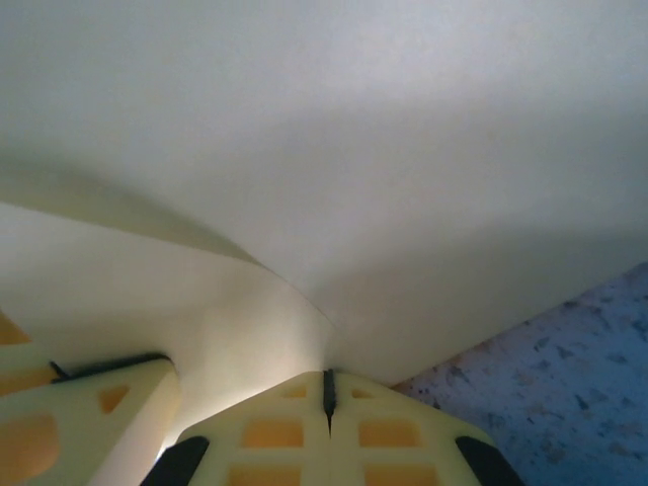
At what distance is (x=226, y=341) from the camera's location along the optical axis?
0.279 ft

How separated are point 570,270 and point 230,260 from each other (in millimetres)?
57

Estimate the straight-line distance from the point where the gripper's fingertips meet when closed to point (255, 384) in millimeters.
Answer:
18

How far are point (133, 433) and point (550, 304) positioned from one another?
7.5 centimetres

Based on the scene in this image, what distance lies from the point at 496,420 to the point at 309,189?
5.4 cm

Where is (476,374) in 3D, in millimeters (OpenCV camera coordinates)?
(28, 23, 73)

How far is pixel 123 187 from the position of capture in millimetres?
65

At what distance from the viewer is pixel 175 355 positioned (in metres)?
0.084

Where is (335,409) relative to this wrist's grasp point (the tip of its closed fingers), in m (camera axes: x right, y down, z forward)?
(0.000, -0.005, -0.021)

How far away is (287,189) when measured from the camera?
0.223ft

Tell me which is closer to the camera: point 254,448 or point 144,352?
point 254,448

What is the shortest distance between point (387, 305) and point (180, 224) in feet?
0.134

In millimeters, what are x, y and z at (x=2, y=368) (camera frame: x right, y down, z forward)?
(-57, 21, 69)

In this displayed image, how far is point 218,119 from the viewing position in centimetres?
6.1

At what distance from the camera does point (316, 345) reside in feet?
0.283

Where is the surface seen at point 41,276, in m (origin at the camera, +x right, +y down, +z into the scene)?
(-0.047, 0.005, 0.065)

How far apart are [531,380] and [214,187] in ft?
0.207

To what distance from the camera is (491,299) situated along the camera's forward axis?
0.219 feet

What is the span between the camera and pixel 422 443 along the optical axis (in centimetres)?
6.3

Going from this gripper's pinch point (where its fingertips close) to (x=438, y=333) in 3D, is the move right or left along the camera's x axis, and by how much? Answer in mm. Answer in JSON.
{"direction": "right", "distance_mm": 20}

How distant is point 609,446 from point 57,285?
0.305 feet

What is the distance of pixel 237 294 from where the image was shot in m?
0.079
